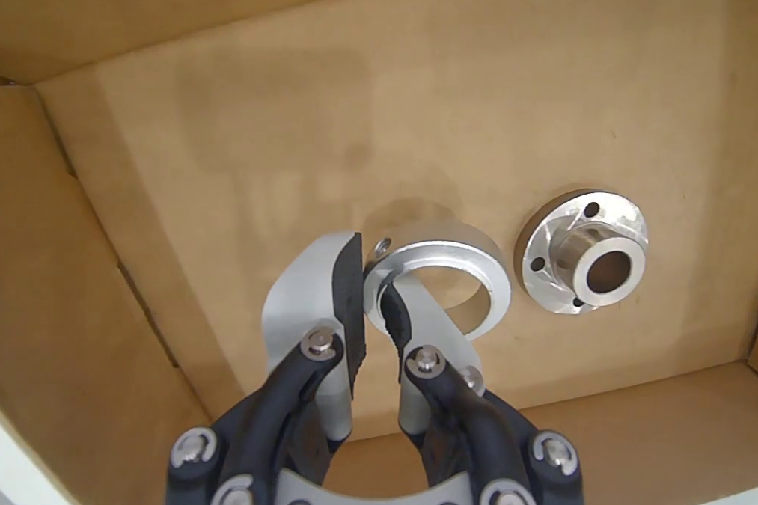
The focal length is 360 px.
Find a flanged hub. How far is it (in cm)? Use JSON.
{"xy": [551, 258], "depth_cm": 14.8}
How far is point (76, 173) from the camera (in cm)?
13.0
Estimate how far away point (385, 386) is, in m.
0.182
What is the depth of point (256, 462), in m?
0.066
